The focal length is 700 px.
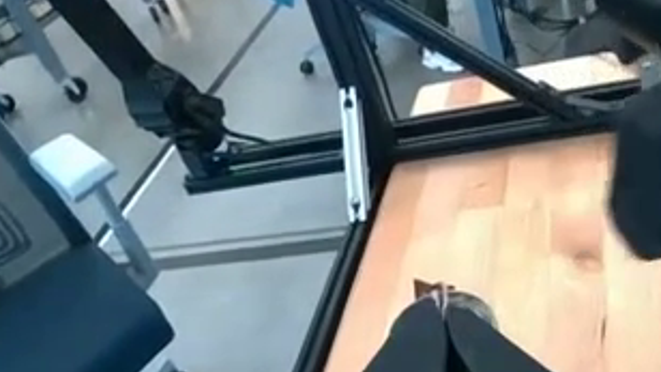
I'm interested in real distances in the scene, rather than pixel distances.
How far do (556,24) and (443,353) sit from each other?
8.587 feet

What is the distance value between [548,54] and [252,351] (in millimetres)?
1367

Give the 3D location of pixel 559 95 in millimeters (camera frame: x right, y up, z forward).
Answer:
(246, 96, 734)

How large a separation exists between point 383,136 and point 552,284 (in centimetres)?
30.7

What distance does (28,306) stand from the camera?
57.22 inches

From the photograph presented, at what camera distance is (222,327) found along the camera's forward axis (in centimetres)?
206.4

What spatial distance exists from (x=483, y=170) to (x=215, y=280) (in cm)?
164.6

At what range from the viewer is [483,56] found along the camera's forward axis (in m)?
0.73

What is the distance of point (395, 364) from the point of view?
81 mm

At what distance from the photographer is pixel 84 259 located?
1534 millimetres

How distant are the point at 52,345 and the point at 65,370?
0.10 metres

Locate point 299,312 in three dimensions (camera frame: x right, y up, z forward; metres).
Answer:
(-0.085, -0.363, 1.988)

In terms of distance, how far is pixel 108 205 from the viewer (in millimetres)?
1387

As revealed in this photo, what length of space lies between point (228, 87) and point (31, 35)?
1.17 metres

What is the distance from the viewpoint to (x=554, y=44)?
7.768ft

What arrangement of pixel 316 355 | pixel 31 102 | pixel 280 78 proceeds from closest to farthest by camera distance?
pixel 316 355 → pixel 280 78 → pixel 31 102

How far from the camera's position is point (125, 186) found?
3116 millimetres

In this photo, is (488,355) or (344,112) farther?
(344,112)

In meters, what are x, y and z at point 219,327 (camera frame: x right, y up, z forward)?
(-0.322, -0.420, 2.068)

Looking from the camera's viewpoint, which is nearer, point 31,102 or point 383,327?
point 383,327

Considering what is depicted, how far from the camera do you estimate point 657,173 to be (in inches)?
8.23

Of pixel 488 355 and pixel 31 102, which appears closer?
pixel 488 355

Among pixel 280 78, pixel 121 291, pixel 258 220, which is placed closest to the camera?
pixel 121 291
